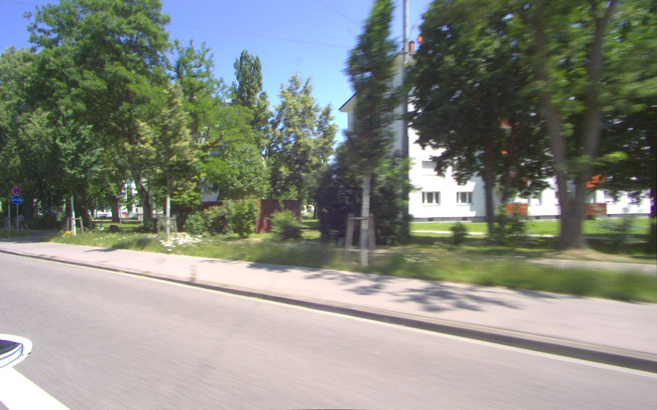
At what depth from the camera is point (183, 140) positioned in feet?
43.7

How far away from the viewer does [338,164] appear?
13116 mm

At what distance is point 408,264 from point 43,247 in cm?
1600

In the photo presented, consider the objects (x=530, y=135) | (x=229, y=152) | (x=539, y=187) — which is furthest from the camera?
(x=229, y=152)

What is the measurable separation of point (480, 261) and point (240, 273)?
18.4 feet

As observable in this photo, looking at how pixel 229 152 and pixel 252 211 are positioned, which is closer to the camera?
pixel 252 211

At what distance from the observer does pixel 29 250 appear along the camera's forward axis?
535 inches

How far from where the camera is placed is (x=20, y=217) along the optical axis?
30624mm

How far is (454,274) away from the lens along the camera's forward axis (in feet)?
22.8

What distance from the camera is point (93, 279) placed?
788 centimetres

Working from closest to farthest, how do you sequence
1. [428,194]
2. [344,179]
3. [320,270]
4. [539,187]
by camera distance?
1. [320,270]
2. [344,179]
3. [539,187]
4. [428,194]

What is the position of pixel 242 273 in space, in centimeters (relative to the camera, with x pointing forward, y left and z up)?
(805, 208, -143)

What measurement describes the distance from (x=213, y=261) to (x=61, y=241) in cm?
1284

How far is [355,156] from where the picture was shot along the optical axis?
8.93 m

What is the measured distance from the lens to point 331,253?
9173mm

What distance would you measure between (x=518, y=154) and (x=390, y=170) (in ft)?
19.1

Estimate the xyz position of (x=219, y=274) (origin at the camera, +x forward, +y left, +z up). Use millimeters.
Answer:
(7955, 2589, -1443)

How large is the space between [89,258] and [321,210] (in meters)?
8.25

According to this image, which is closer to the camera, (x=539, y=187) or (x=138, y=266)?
(x=138, y=266)

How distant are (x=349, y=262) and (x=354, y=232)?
4.17 m

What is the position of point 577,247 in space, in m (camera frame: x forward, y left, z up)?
(9.58, -7.09, -0.98)

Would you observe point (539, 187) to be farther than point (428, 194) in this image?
No

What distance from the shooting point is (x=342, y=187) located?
1343cm
